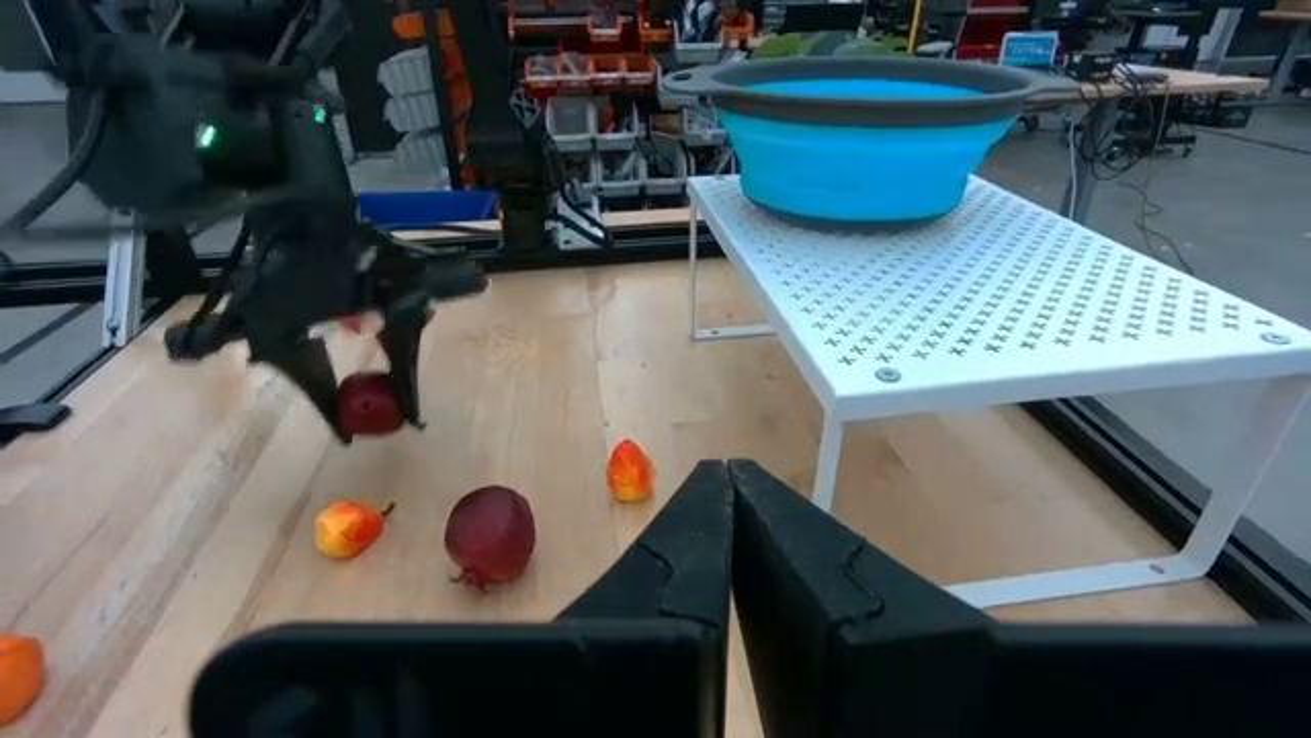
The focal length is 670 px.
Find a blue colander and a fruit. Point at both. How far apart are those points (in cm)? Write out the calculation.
Blue colander: at (863, 132), depth ≈ 34.1 cm
Fruit: at (349, 521), depth ≈ 36.5 cm
Difference across the image ≈ 34.5 cm
Depth difference = 36.5 - 34.1 = 2.4 cm
Distance = sqrt(difference across the image^2 + depth difference^2) = sqrt(34.5^2 + 2.4^2) = 34.6 cm
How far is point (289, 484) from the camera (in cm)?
42.3
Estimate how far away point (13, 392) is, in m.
0.53
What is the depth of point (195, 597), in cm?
34.6
